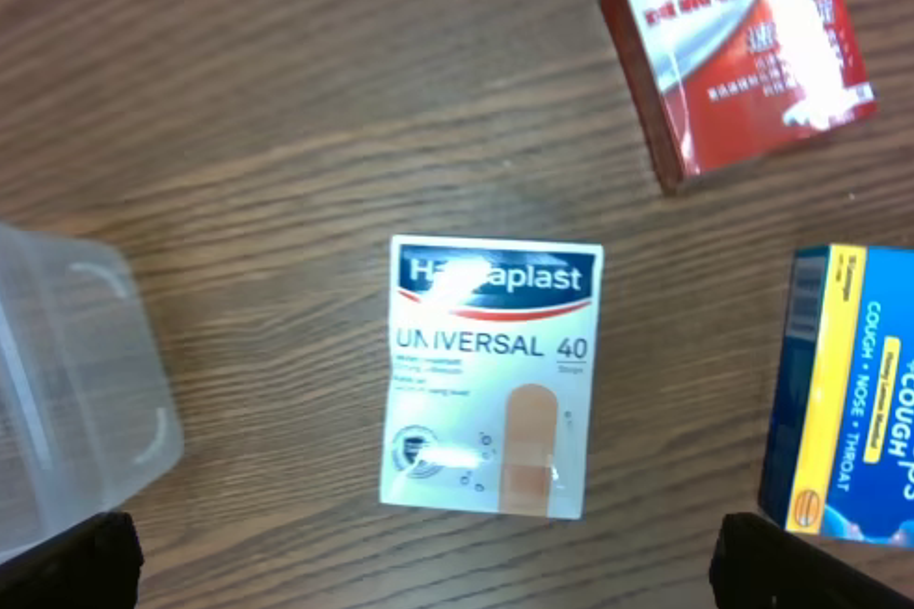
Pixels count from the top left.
**how far is the red box at pixel 743,66 away from the gripper tips
(in cm)**
roughly 21.4 cm

